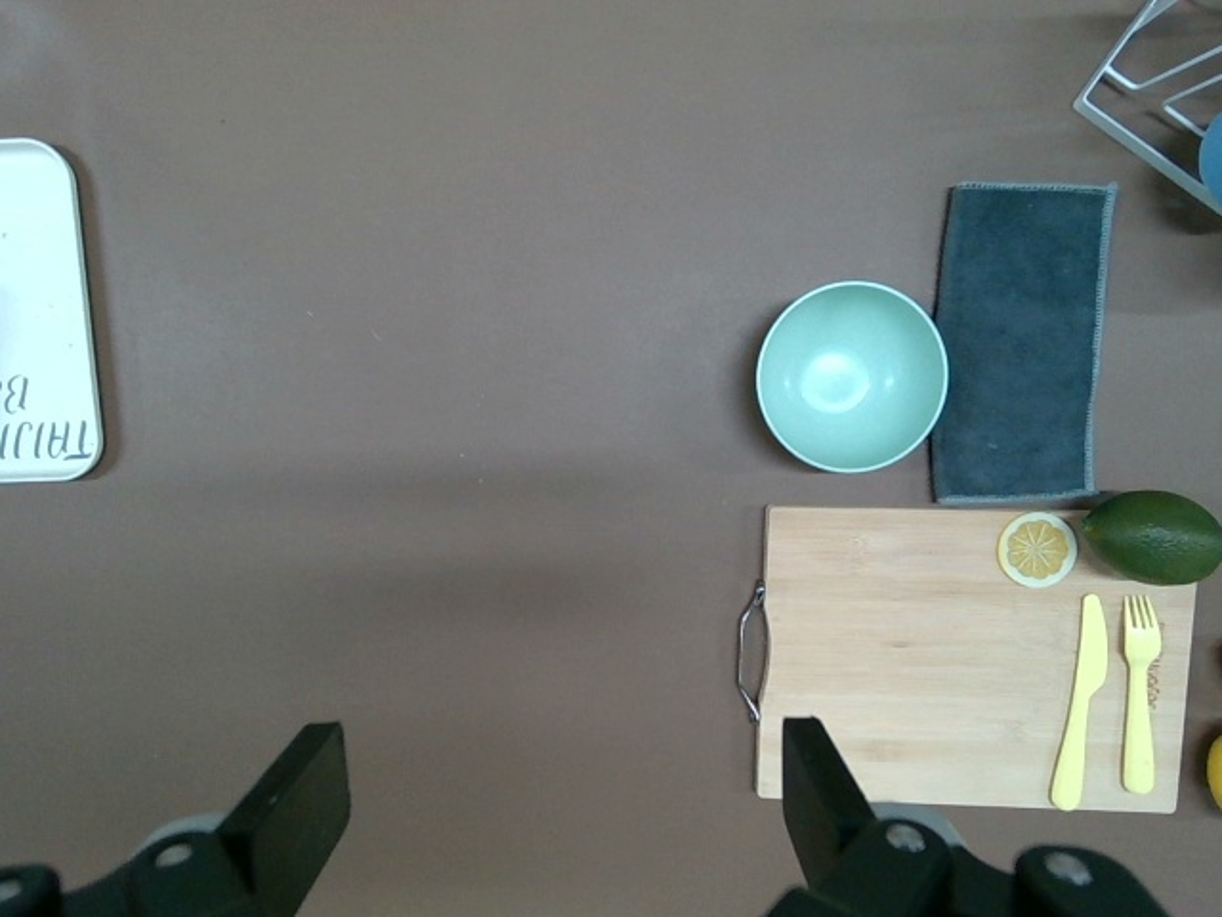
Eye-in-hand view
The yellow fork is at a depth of 56.9 centimeters.
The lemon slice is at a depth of 56.0 centimeters.
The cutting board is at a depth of 57.4 centimeters.
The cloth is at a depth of 55.5 centimeters.
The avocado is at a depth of 50.1 centimeters.
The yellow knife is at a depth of 57.2 centimeters.
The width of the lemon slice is 5.9 centimeters.
